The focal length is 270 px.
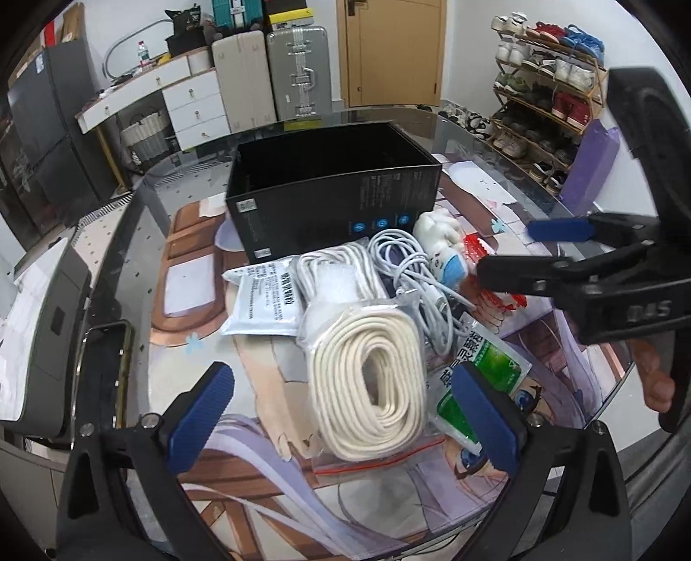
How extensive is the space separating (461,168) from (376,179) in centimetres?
22.2

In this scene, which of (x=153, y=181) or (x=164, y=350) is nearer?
(x=164, y=350)

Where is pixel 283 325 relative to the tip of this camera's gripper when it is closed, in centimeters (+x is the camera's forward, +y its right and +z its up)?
(4.8, -4.1, 0.8)

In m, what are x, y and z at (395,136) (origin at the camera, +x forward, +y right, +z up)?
(0.247, 0.055, 0.160)

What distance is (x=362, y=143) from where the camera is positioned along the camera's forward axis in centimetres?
27.3

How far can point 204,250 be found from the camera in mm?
245

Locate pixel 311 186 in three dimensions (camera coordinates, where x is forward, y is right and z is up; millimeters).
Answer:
(180, -24, 72)

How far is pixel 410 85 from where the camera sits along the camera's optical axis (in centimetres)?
174.3

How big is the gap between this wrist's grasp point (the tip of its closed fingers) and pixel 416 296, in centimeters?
5.6

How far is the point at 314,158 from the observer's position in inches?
10.75

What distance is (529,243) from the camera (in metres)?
0.239

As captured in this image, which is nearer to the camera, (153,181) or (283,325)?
(283,325)

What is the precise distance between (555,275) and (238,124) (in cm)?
172.5

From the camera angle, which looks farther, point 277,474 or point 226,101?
point 226,101

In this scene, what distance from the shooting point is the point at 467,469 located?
0.404 ft

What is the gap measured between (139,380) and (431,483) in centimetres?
22.8

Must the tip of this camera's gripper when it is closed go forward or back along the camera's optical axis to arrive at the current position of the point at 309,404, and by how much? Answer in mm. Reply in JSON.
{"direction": "forward", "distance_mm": 25}

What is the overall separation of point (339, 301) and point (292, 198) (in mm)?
96

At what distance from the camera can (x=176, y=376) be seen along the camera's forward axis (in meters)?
0.165

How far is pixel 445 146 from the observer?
1.515 ft

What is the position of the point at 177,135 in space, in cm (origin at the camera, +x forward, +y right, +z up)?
(119.7, -102.8, 93.4)

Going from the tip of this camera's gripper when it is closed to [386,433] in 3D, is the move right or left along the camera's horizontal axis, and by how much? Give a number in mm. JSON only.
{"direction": "right", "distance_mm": 21}

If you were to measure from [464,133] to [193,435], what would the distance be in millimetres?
618

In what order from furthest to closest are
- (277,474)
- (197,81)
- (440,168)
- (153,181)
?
1. (197,81)
2. (153,181)
3. (440,168)
4. (277,474)

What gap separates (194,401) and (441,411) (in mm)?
137

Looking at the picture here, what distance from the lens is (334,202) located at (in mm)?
197

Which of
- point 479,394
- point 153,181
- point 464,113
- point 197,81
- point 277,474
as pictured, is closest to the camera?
point 479,394
